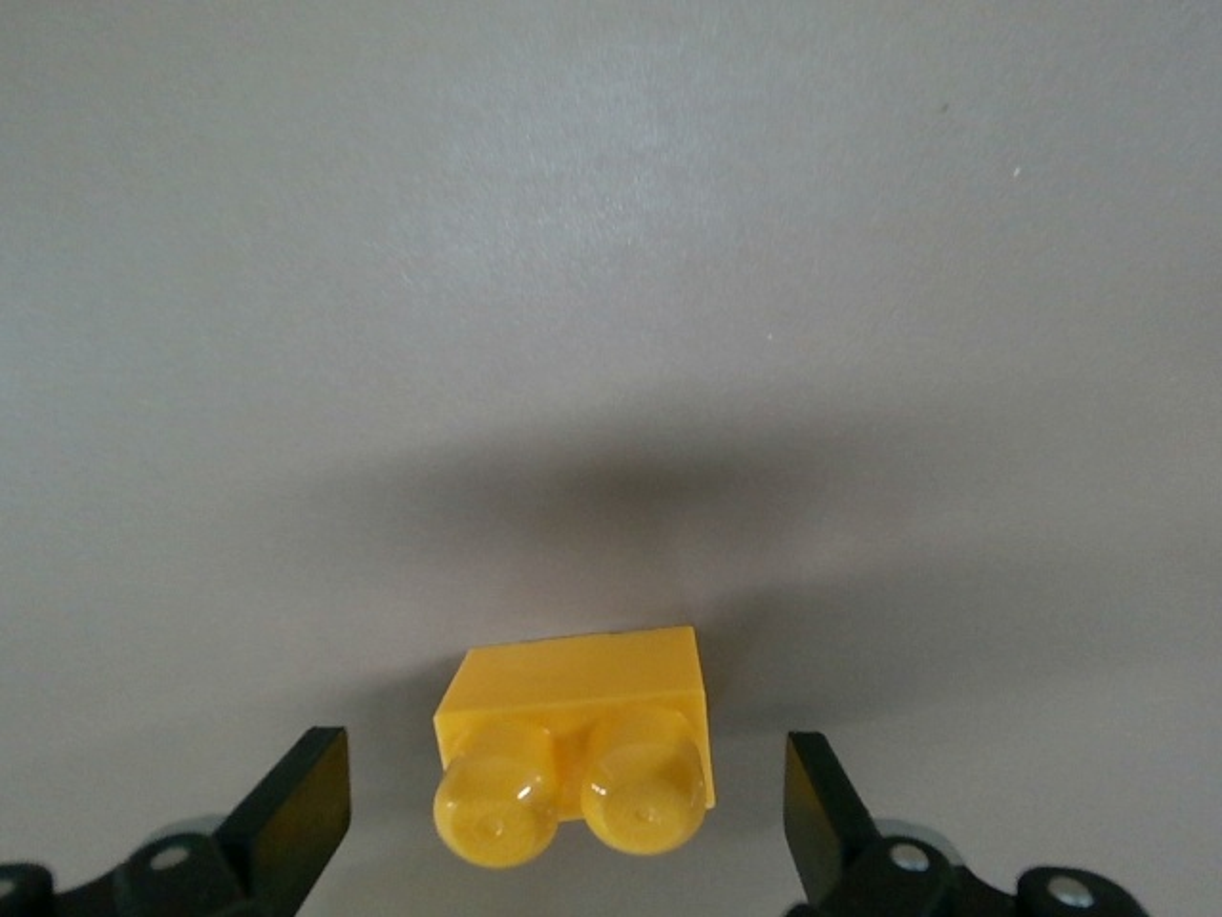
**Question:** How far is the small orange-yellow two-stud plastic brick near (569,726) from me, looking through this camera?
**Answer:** 17.1 cm

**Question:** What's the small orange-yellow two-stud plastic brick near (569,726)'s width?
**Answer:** 6.1 cm

